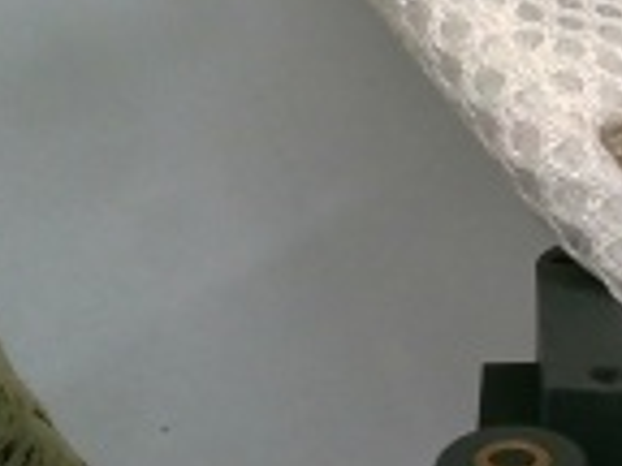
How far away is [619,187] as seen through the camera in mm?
96

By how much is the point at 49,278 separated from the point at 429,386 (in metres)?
0.07

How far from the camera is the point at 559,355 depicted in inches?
3.30

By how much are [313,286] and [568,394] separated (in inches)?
3.83

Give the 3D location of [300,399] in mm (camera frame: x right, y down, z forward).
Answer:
(-1, 29, 164)

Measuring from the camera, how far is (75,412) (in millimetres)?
165

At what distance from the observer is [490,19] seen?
10.4 cm

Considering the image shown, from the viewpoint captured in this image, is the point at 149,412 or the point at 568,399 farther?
the point at 149,412

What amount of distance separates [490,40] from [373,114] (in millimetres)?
90

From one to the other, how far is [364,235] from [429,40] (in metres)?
0.08

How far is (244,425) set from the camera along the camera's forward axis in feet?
0.53

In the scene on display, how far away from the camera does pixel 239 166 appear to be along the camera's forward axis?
18.5 cm

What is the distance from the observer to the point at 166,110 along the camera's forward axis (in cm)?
19.0

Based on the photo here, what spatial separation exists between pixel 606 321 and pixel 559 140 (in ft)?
0.07

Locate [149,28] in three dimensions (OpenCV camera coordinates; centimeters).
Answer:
(-3.0, -4.0, 19.9)

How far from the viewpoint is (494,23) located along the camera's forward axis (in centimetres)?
10.6

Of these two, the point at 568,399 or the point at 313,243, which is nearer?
the point at 568,399

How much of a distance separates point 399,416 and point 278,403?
0.067 ft

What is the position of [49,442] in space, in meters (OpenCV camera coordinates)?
(-0.030, 0.025, 0.120)

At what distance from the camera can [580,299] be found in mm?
95
